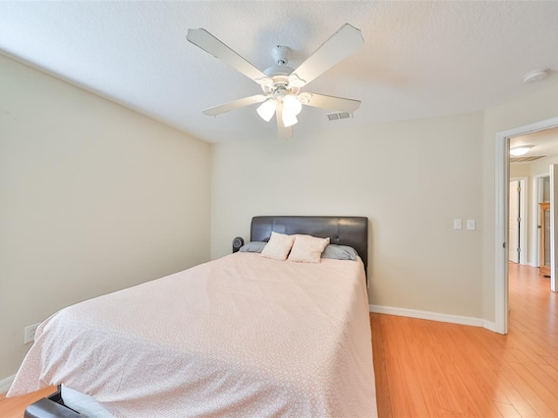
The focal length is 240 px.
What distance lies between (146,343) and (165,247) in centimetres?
209

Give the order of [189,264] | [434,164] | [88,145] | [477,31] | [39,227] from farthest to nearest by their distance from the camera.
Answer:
[189,264] → [434,164] → [88,145] → [39,227] → [477,31]

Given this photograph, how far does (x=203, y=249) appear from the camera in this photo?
3686 mm

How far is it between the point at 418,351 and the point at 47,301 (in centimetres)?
309

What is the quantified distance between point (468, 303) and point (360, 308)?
5.93ft

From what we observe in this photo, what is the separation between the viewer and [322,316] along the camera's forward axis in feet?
4.21

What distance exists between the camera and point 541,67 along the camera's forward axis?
177 centimetres

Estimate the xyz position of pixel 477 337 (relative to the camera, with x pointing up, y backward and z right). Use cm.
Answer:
(-125, -236, 194)

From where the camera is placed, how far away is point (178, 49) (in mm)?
1587

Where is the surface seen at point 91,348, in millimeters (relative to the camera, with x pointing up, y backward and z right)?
(-664, -1143, -889)

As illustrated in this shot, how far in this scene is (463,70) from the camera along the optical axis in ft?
5.95

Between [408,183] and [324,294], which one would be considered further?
[408,183]

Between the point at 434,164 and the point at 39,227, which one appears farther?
the point at 434,164

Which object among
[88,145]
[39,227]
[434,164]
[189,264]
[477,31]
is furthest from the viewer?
[189,264]

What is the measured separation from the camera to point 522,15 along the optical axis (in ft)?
4.30

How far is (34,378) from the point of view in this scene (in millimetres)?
1302

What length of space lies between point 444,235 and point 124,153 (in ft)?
11.7

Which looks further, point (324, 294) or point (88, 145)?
point (88, 145)

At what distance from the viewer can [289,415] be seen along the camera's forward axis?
0.81 metres

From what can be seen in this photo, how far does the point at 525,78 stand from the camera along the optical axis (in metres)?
1.91

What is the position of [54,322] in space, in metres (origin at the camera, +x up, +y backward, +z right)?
(-0.61, -1.30, -1.21)

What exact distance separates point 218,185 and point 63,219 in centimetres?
205

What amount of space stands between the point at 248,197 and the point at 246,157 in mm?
606
